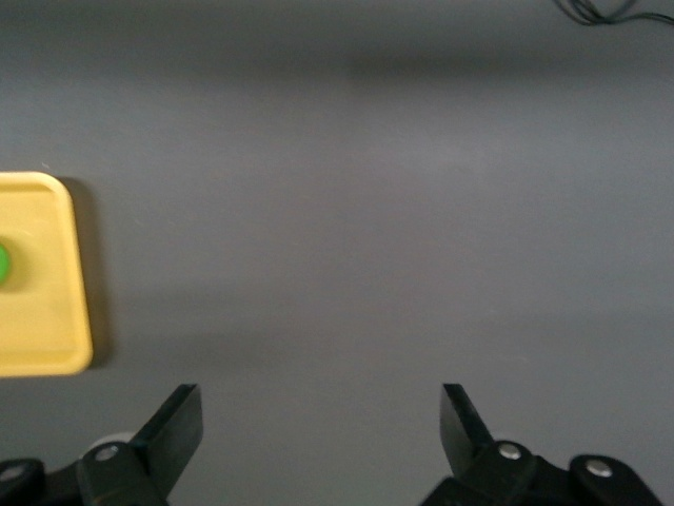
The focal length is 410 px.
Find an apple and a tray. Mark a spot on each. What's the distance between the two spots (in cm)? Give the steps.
Apple: pixel (5, 261), depth ≈ 52.1 cm
Tray: pixel (48, 336), depth ≈ 55.2 cm
Gap in the image plane ≈ 10.8 cm
Depth gap = 55.2 − 52.1 = 3.1 cm
Straight-line distance = √(gap in the image plane² + depth gap²) = √(10.8² + 3.1²) = 11.2 cm
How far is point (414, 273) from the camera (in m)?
0.559
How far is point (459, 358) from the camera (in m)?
0.583
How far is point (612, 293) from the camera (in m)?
0.576
